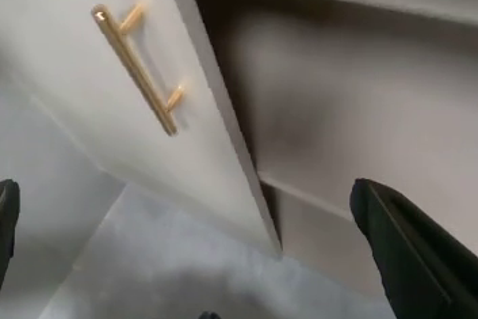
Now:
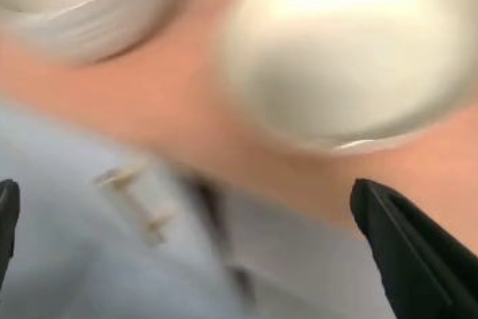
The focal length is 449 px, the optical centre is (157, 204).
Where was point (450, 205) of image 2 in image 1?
out of view
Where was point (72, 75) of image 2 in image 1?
out of view
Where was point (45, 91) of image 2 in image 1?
out of view
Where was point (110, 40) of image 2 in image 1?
out of view
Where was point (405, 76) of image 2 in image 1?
out of view
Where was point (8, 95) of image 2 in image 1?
out of view
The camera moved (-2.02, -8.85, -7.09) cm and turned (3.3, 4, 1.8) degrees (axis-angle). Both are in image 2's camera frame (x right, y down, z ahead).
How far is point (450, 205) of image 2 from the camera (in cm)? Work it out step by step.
Match in image 1: out of view, so can't triangulate
Estimated depth ≈ 22.1 cm
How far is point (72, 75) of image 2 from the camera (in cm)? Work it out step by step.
Match in image 1: out of view, so can't triangulate
Estimated depth ≈ 34.8 cm
